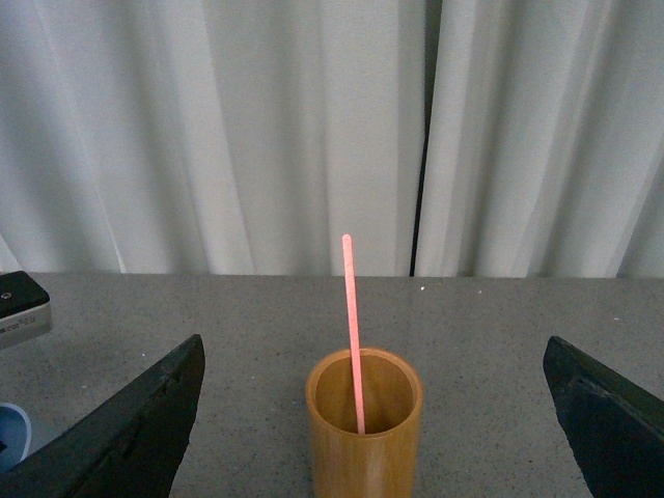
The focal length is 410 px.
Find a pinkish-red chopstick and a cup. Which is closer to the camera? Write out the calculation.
Pinkish-red chopstick: at (349, 264), depth ≈ 30.4 cm
Cup: at (371, 464), depth ≈ 26.3 cm
Depths: 26.3 < 30.4
Closer: cup
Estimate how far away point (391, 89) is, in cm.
48.5
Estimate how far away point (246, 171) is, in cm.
55.7
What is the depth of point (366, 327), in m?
0.539
